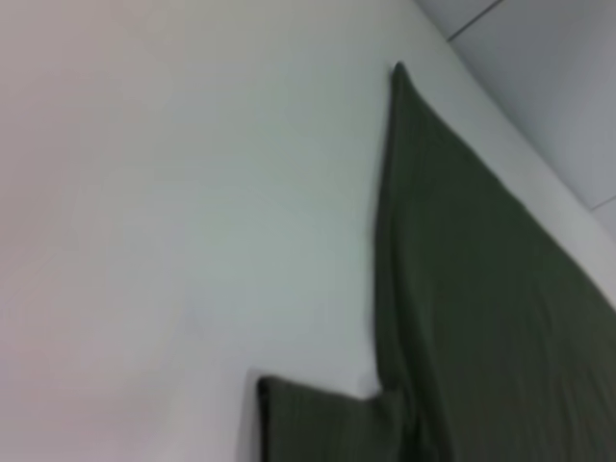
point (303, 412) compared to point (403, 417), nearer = Point (303, 412)
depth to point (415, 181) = 49.3 centimetres
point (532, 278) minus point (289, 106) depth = 17.4 centimetres
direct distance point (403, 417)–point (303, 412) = 6.8 centimetres
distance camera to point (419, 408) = 31.8 centimetres
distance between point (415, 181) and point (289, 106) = 14.3 centimetres
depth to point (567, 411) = 47.7 centimetres
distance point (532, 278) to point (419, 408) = 31.2 centimetres
